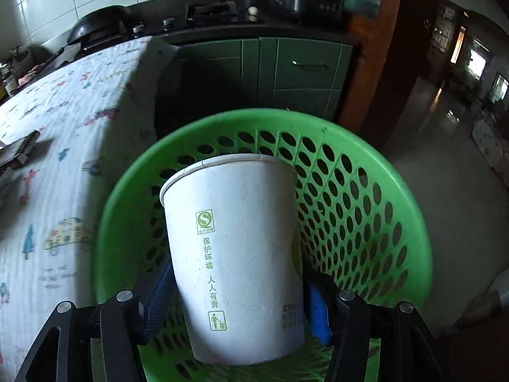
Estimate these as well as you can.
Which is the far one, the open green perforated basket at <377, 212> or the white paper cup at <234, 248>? The open green perforated basket
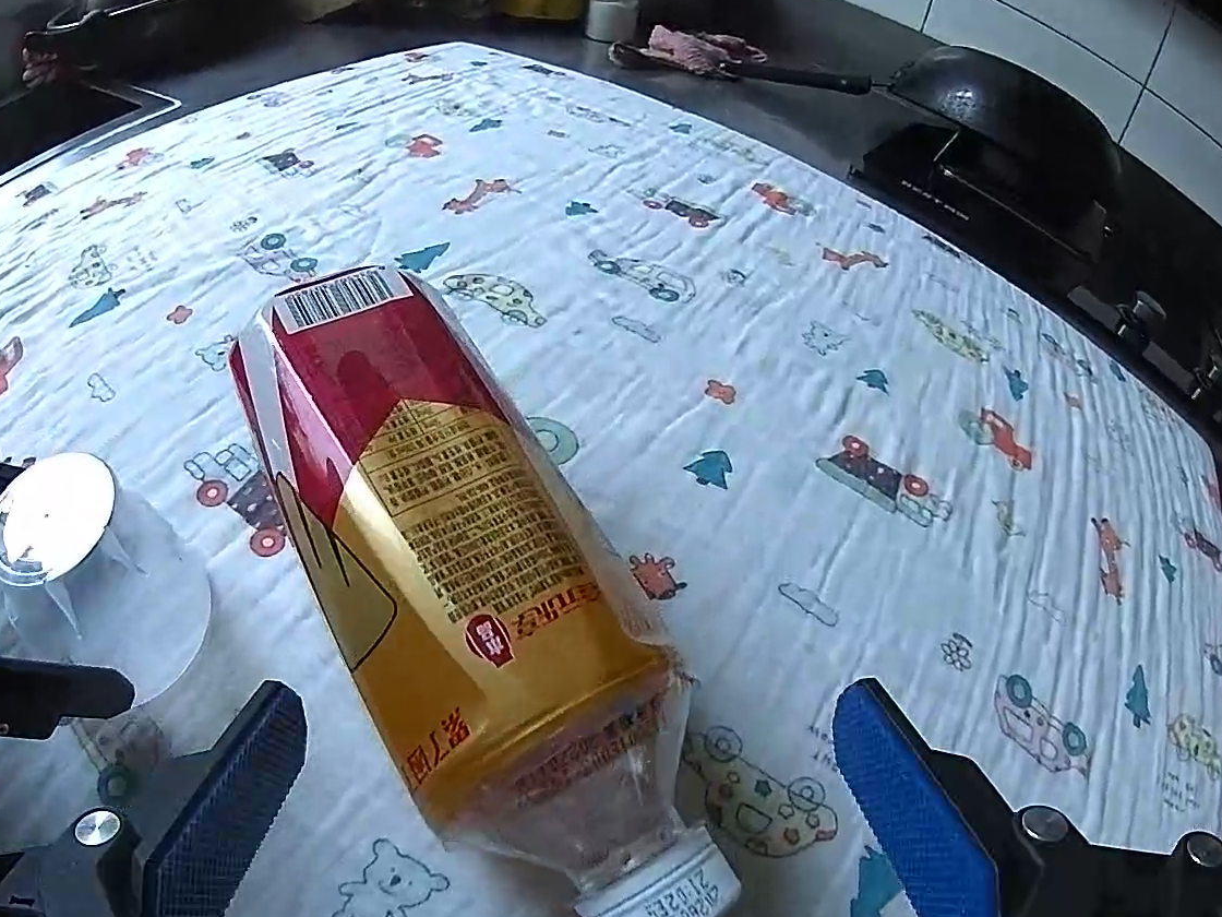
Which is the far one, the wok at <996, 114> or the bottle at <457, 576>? The wok
